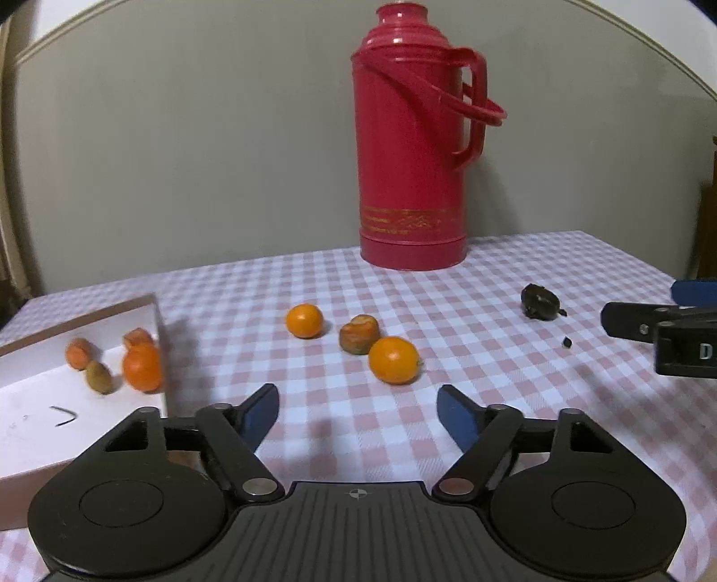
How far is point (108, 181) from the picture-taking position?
0.437 metres

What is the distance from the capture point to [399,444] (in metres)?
0.188

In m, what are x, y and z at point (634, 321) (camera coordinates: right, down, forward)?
(0.143, 0.007, 0.131)

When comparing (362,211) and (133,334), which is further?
(362,211)

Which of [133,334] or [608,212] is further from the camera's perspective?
[608,212]

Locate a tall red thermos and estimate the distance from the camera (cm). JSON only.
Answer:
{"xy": [412, 148], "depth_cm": 35.7}

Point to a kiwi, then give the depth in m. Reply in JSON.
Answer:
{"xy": [99, 377], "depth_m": 0.213}

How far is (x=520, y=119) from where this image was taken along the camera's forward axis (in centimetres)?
48.8

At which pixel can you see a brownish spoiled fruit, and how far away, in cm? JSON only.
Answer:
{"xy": [359, 334], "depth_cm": 26.6}

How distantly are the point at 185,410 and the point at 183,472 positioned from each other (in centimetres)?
18.3

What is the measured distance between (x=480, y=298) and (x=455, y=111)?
20.3 cm

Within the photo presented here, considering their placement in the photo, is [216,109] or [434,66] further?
[216,109]

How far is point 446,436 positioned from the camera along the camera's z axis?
0.191 meters

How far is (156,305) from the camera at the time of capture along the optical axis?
0.919ft

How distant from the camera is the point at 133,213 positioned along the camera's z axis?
47.3 cm

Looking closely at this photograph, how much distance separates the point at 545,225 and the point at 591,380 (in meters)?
0.473

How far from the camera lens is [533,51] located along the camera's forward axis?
426 millimetres

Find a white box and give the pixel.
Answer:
(27, 403)

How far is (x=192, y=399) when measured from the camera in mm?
228

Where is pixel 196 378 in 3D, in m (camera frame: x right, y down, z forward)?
(-0.134, 0.058, 0.250)

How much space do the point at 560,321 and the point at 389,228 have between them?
23.2 centimetres
